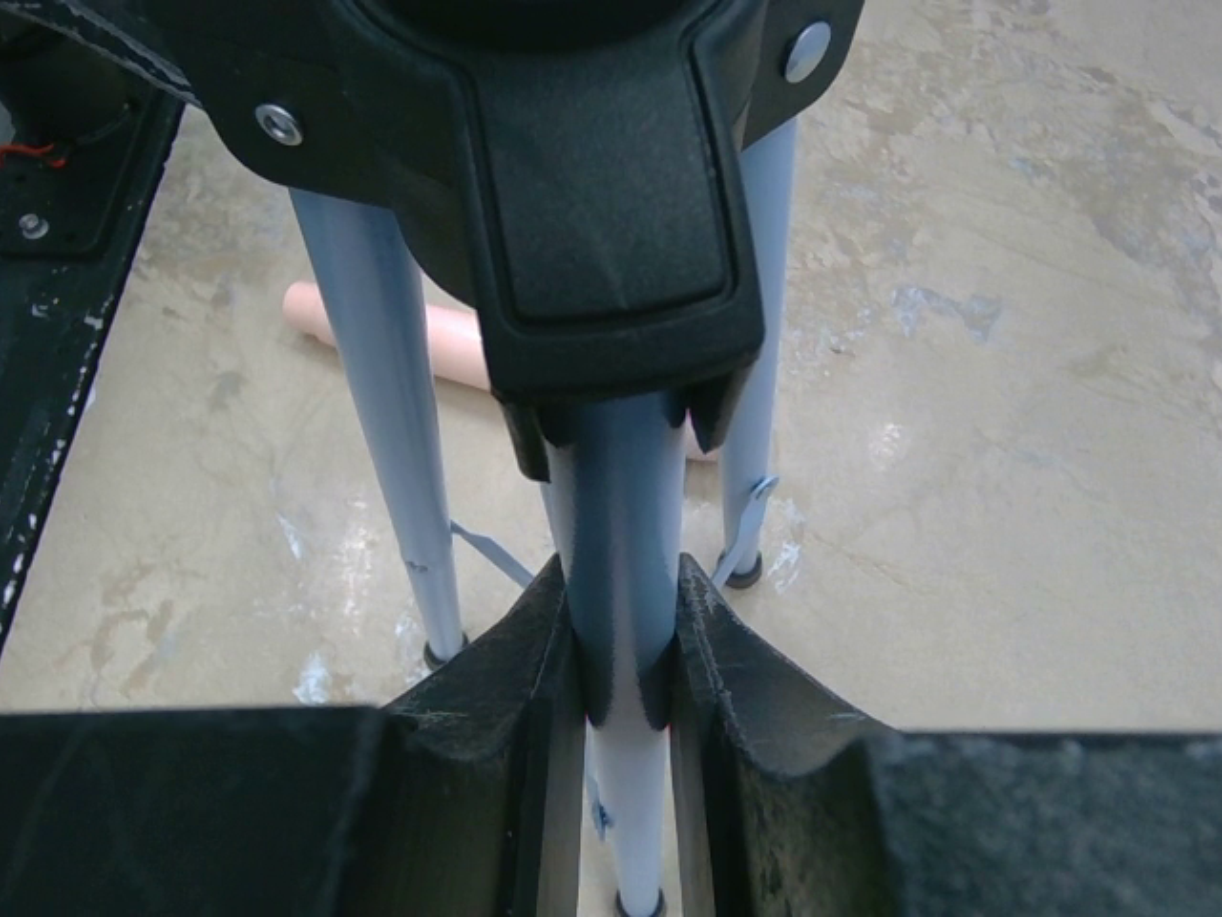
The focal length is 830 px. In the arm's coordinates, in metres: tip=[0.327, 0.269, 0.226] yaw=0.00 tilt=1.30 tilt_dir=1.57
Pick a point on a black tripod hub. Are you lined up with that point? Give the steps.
Black tripod hub: at (611, 211)
Spot straight below the gripper: (623, 616)
Error right in the picture ≈ -0.001 m
Error up in the picture ≈ 0.008 m
Picture right, in the arm's axes = (cos(yaw), sin(yaw)) = (cos(0.00), sin(0.00)) = (1.000, 0.000)
Picture up, in the arm's axes = (-sin(yaw), cos(yaw)) = (0.000, 1.000)
Move = error right × picture right + error up × picture up = -0.001 × (1.000, 0.000) + 0.008 × (0.000, 1.000) = (-0.001, 0.008) m
New position = tip + move = (0.327, 0.269) + (-0.001, 0.008) = (0.326, 0.277) m
Length of the move = √((-0.001)² + 0.008²) = 0.008 m
Lined up (within 0.02 m)? 0.008 < 0.02, so yes
